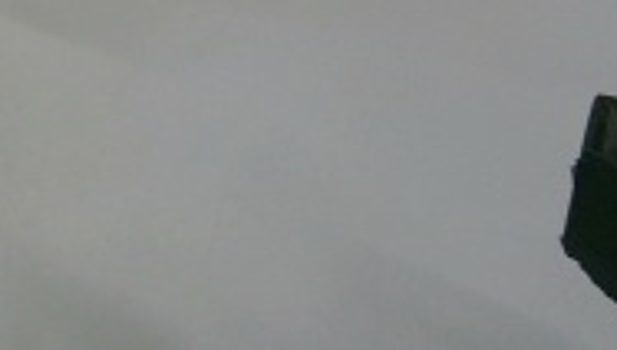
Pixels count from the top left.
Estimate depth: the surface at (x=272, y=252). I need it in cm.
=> Looks like 18.9 centimeters.
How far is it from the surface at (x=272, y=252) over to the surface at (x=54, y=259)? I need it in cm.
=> Close to 5.6 centimeters.
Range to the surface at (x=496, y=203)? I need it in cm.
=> The depth is 20.7 centimeters.
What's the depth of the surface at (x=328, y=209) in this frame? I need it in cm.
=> Around 20.0 centimeters.
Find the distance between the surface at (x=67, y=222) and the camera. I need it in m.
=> Its depth is about 0.190 meters.
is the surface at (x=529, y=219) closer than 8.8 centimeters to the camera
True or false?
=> false
